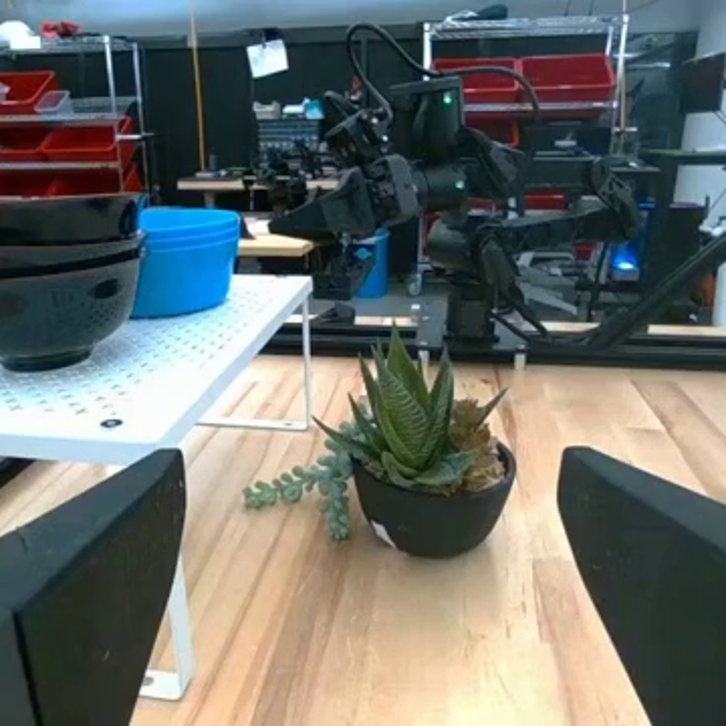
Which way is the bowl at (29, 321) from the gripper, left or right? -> left
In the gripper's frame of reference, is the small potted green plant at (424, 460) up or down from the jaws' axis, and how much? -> down by 121 mm
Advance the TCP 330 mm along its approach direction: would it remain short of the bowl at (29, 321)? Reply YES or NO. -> NO
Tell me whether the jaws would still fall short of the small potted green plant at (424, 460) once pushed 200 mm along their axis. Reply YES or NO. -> YES
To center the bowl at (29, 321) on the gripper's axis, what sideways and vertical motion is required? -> left by 147 mm; down by 27 mm
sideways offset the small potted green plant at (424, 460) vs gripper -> right by 49 mm
